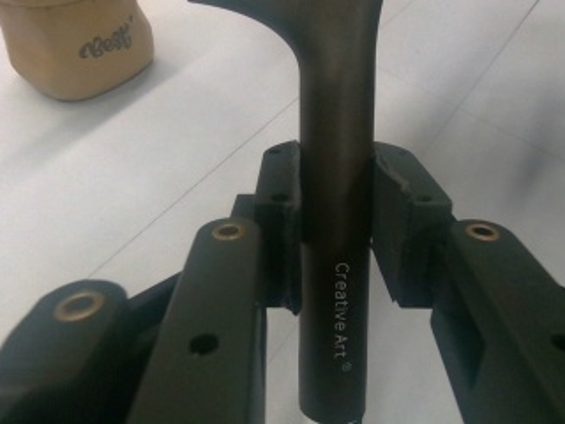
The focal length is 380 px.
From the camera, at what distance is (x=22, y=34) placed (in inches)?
8.65

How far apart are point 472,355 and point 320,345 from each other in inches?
1.55

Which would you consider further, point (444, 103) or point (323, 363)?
point (444, 103)

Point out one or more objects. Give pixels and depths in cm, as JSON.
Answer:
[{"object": "handle", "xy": [334, 219], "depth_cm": 9.1}]

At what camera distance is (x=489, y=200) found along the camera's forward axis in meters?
0.220

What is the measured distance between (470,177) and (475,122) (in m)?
0.052

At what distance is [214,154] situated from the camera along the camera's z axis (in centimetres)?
23.4

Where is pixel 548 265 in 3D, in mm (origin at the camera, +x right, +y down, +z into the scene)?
(145, 29, 197)

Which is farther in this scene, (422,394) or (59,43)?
(59,43)

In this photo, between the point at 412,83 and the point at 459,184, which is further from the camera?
the point at 412,83

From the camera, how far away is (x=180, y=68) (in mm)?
277

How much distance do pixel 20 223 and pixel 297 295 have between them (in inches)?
7.15

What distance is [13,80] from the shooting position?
26.3cm

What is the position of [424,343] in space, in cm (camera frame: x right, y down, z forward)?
(6.6, 6.1, 17.4)

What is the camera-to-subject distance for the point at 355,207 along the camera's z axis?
0.091 m

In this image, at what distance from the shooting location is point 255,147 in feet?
0.781

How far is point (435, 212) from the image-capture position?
0.075 meters

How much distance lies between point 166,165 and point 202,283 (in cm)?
17.8
